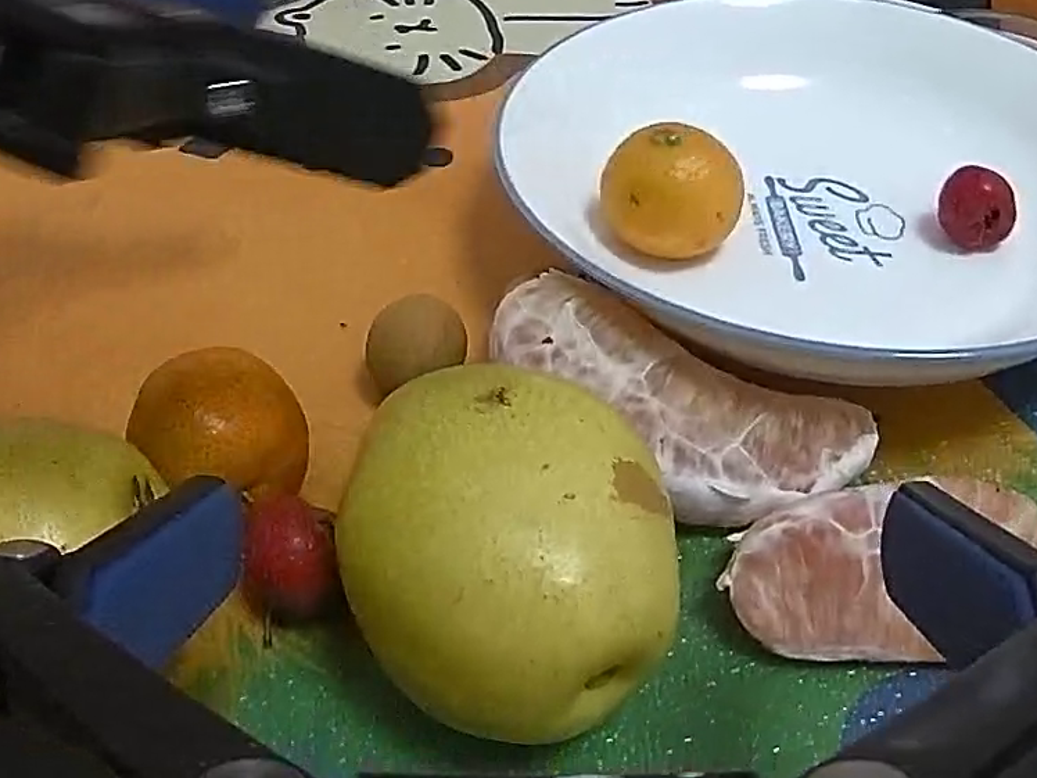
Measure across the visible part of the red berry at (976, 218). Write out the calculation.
True size: about 2.5 cm
Opposite edges: (976, 165), (976, 250)
Size in pixels = 250 - 165 = 85 px
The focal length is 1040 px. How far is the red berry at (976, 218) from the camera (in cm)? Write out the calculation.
Depth = focal length * true size / size in pixels = 1040 * 2.5 / 85 = 30.6 cm
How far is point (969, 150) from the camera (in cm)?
33.5
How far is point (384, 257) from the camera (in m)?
0.32
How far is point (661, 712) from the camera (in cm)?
18.9
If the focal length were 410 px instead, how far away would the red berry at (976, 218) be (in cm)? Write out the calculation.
Depth = focal length * true size / size in pixels = 410 * 2.5 / 85 = 12.1 cm
